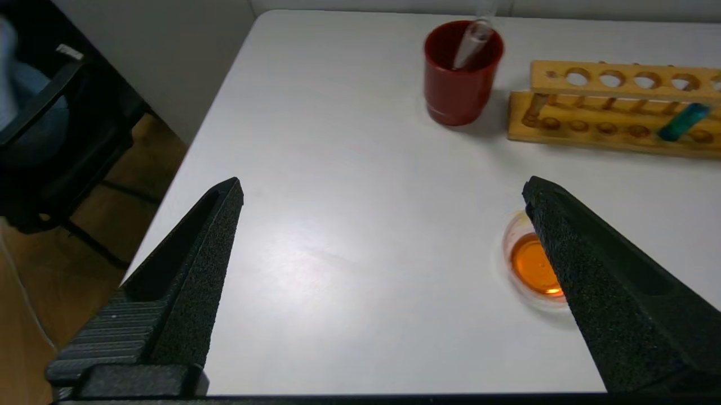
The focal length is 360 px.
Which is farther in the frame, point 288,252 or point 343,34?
point 343,34

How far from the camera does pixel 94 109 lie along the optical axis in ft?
3.226

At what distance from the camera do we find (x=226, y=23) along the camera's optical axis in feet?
2.122

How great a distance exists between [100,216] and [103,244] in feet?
0.458

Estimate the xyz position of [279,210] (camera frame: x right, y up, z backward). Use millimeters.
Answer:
(-91, -12, -424)

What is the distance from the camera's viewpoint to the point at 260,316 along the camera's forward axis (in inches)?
14.46

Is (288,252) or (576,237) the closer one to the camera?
(576,237)

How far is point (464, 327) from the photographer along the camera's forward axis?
0.336 metres

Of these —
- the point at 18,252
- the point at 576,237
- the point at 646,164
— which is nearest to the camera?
the point at 576,237

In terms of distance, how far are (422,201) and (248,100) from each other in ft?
0.950

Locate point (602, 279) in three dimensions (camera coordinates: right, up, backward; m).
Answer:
(0.056, -0.018, -0.083)

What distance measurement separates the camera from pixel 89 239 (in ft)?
3.682

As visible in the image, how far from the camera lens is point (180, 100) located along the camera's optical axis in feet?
2.992

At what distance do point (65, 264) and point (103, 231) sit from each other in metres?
0.169

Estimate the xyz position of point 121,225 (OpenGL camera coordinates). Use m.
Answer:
(-0.938, -0.104, -1.437)

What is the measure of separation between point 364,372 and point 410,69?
38.2 centimetres

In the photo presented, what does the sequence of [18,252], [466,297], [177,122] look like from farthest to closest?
[18,252], [177,122], [466,297]

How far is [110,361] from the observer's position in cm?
6.4

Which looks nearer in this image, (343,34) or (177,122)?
(343,34)

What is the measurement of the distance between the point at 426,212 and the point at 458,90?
0.132 meters

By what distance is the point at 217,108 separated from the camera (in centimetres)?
51.5

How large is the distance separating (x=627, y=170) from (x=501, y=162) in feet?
0.420

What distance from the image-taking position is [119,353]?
6.5 centimetres
